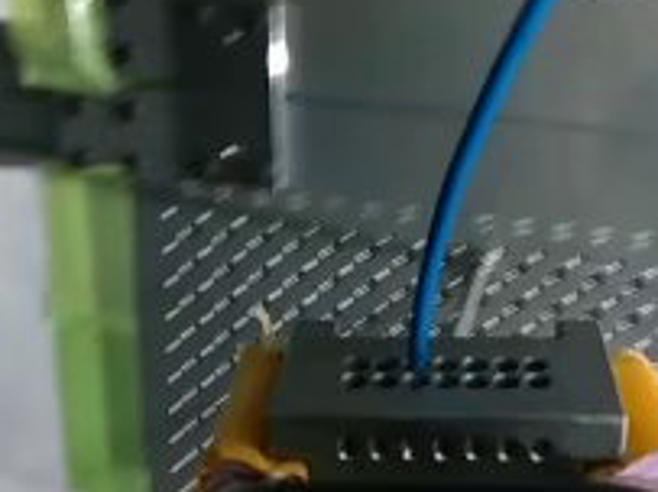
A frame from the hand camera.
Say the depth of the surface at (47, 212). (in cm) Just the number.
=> 56.2
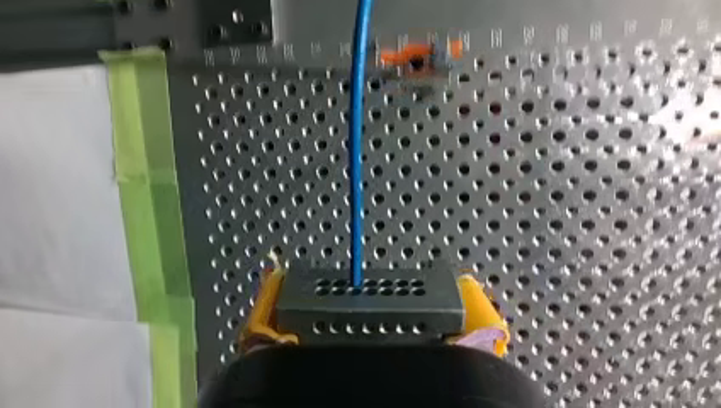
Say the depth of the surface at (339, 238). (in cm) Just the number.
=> 37.9
